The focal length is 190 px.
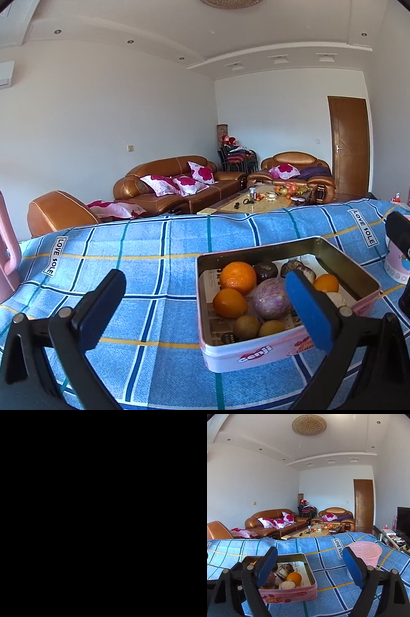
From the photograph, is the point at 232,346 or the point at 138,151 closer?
the point at 232,346

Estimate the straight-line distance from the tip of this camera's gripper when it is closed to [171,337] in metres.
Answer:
0.11

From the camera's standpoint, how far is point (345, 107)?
281.6 centimetres

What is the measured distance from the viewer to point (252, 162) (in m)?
3.94

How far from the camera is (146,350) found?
15.0cm

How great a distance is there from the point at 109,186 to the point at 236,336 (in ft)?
8.32

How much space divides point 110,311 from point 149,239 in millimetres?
249

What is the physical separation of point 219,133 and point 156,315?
4.53 m

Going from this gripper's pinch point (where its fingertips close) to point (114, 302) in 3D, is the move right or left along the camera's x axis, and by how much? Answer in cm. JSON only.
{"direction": "left", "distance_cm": 4.6}

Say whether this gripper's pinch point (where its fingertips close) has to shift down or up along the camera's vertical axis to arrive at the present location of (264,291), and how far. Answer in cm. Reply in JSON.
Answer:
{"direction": "down", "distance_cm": 4.4}

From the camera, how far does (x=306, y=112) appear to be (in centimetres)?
329.4

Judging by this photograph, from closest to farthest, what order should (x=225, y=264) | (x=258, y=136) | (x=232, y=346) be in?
(x=232, y=346)
(x=225, y=264)
(x=258, y=136)

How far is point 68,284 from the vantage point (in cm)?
24.8

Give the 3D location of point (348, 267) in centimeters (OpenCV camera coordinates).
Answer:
(19.0, 7.9, 19.2)

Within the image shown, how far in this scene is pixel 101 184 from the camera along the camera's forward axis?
2.22 meters

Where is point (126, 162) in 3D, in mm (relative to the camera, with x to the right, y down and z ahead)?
(-1096, -609, 2511)

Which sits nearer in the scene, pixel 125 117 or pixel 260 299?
pixel 260 299

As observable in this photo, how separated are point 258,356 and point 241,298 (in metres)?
0.07

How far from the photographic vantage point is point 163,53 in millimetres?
2574

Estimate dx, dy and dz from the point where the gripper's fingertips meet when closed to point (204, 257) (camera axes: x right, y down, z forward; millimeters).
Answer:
(0, 30, 128)

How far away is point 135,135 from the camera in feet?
8.46

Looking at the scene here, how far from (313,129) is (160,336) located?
4265 millimetres

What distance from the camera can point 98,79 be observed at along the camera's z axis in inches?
75.49

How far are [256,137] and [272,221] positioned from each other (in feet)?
13.46

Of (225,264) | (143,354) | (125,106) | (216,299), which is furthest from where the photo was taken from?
(125,106)

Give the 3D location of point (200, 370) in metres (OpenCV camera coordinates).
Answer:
(-0.004, 0.152, 0.129)

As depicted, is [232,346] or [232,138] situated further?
[232,138]
